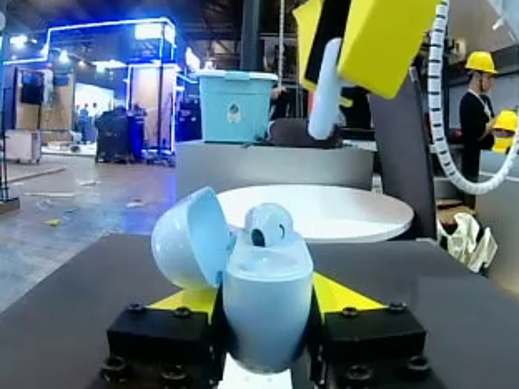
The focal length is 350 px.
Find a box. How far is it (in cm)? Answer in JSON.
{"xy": [237, 98], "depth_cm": 148.3}
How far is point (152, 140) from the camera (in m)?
6.103
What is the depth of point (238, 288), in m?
0.088
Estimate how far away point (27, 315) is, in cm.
31.0
